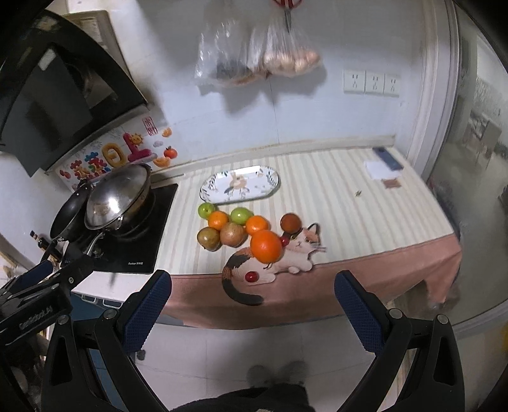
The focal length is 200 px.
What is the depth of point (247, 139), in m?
0.720
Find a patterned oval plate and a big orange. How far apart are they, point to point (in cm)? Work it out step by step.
Patterned oval plate: at (253, 182), depth ≈ 67.9 cm
Big orange: at (265, 242), depth ≈ 45.4 cm
Gap in the image plane ≈ 18.1 cm
Depth gap = 67.9 - 45.4 = 22.5 cm
Distance = sqrt(gap in the image plane^2 + depth gap^2) = sqrt(18.1^2 + 22.5^2) = 28.9 cm
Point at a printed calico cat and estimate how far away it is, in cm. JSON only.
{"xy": [305, 242], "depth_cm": 50.4}
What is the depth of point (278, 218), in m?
0.570
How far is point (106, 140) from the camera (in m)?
0.637
